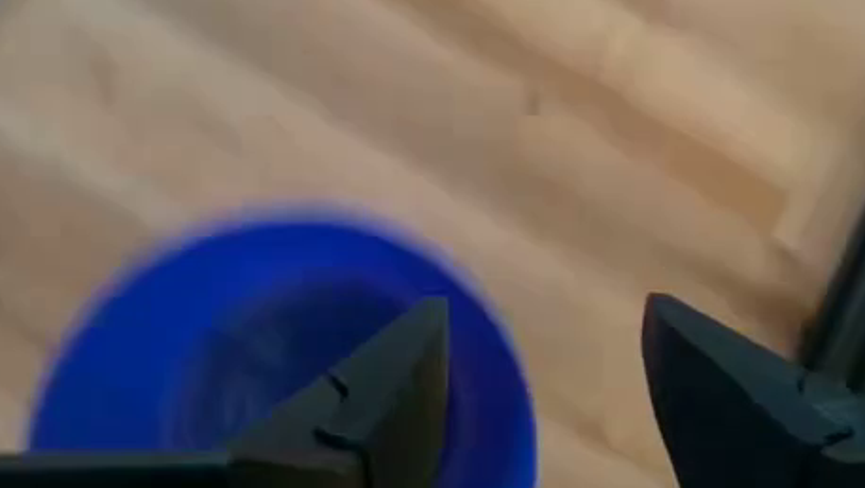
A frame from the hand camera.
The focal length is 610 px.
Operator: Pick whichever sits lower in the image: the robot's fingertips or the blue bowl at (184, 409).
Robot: the blue bowl at (184, 409)
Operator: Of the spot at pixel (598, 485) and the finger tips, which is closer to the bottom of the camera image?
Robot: the spot at pixel (598, 485)
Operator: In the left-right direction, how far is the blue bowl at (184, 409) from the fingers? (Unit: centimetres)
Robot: 9.9 centimeters left
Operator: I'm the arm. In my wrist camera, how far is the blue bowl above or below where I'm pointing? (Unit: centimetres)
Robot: 5.6 centimeters down
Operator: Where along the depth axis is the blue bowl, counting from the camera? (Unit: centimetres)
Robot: 17.2 centimeters
